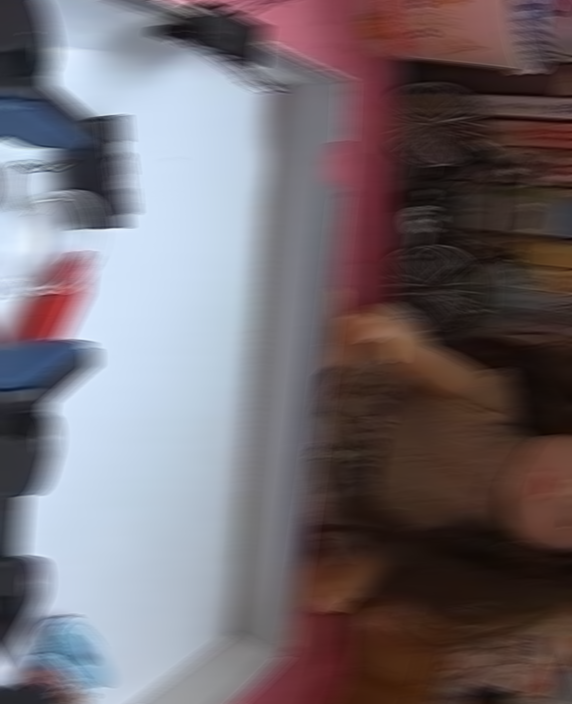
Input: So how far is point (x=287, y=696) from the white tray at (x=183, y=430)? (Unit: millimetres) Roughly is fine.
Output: about 303 mm
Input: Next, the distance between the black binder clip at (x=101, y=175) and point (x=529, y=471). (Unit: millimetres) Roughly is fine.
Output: about 275 mm
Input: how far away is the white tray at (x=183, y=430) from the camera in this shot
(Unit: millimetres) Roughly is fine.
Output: about 274 mm
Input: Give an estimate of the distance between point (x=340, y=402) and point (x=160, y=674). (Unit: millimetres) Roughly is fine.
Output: about 188 mm
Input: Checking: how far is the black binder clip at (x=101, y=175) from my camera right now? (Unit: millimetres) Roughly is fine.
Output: about 184 mm
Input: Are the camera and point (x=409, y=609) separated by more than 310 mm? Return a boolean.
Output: true
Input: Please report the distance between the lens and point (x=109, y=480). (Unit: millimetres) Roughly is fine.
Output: about 241 mm
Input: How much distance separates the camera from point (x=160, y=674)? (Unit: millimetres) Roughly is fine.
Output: about 300 mm
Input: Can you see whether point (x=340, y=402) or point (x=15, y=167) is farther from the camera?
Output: point (x=340, y=402)
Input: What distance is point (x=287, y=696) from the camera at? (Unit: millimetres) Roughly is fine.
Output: about 461 mm
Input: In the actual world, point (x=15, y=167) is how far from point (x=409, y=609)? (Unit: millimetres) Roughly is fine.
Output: about 390 mm
